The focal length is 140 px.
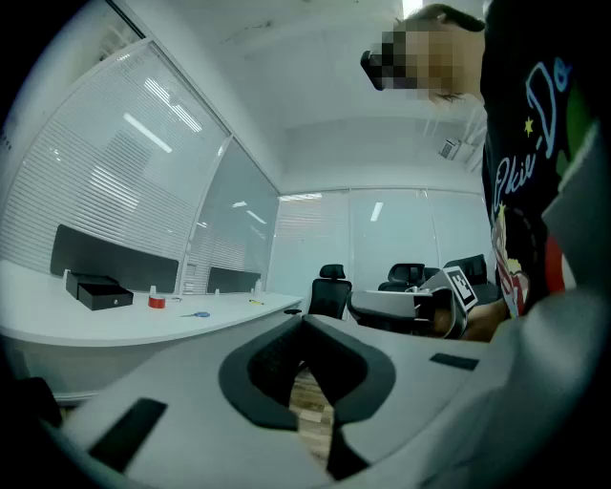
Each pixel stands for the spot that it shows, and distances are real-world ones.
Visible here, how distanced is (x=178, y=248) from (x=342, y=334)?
4.003 feet

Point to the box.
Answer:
(102, 292)

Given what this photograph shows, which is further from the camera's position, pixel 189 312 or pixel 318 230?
pixel 318 230

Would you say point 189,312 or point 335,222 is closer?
point 189,312

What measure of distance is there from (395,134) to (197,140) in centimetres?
316.4

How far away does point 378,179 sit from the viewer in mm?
2002

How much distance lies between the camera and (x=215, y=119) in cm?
102.2

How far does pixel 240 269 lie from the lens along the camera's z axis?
1.500 meters

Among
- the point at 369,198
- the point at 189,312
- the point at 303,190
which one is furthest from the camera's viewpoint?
the point at 303,190

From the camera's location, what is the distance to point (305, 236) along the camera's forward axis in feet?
6.812

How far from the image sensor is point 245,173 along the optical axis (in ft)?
5.105

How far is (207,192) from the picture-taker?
1.085m

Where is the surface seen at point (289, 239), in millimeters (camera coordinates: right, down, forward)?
(-210, -20, 2135)

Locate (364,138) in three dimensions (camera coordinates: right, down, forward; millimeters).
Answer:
(1134, -1930, 2254)

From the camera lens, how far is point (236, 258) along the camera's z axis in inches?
57.20

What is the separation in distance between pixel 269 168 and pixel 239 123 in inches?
31.03

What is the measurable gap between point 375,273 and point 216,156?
7.225ft

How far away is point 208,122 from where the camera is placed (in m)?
0.966
